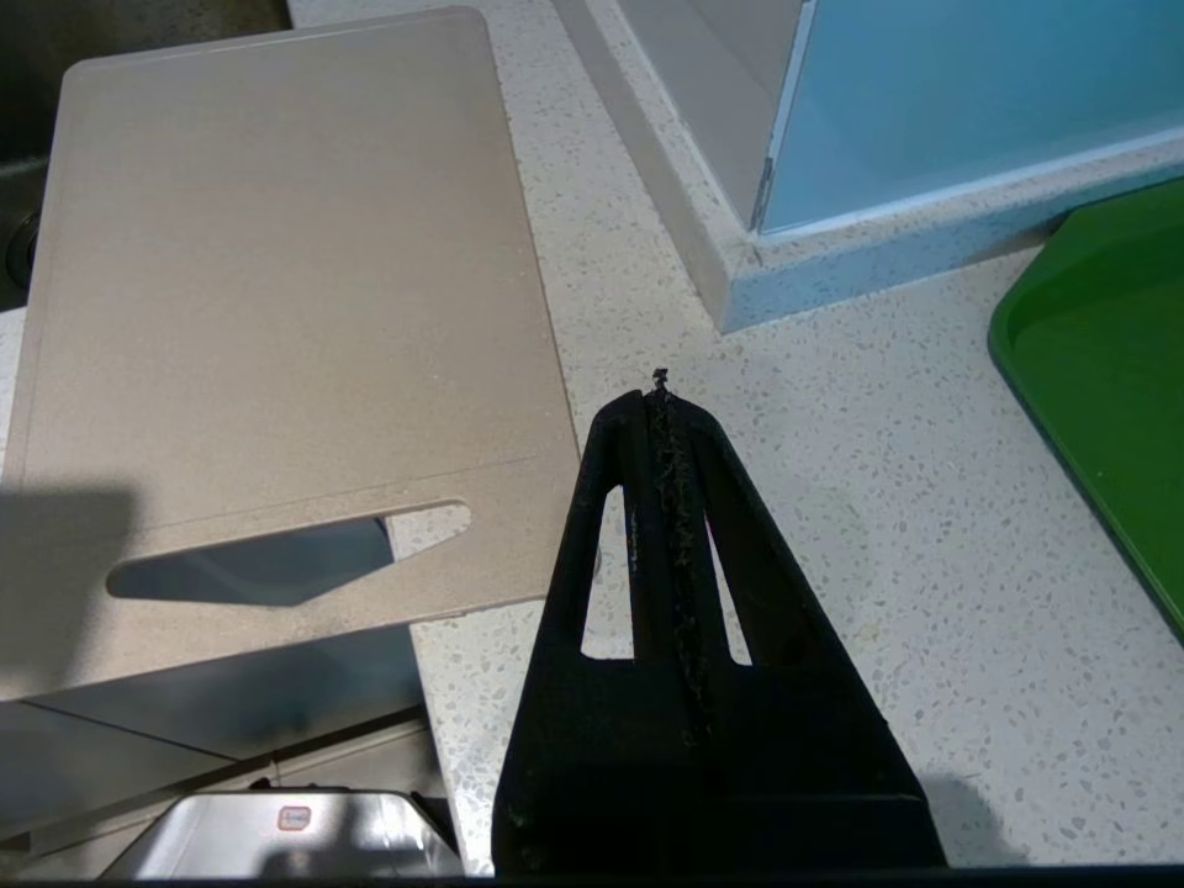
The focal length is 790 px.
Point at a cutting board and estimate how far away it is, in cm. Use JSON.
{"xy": [292, 378], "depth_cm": 37.1}
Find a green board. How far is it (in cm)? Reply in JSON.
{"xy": [1180, 316], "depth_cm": 37.3}
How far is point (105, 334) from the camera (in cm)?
38.4
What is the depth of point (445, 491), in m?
0.343
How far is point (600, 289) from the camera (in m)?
0.395
